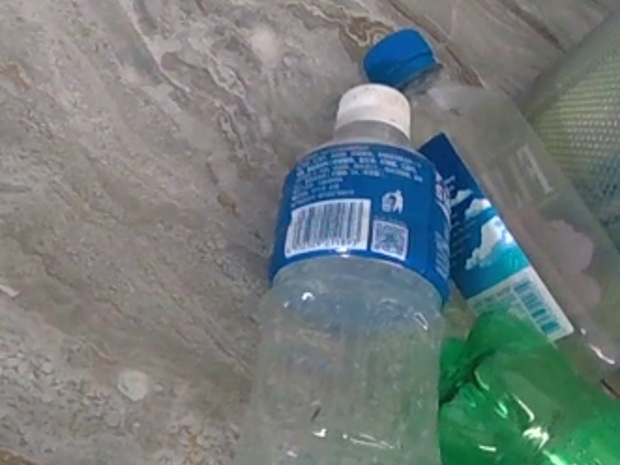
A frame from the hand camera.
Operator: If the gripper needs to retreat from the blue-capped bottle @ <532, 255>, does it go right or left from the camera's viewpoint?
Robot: left
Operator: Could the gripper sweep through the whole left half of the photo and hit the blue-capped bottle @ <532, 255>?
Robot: no
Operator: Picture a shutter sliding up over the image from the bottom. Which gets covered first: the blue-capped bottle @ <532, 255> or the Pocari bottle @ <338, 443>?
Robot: the Pocari bottle
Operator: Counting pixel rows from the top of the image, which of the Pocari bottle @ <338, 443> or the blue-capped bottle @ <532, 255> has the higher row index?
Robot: the Pocari bottle
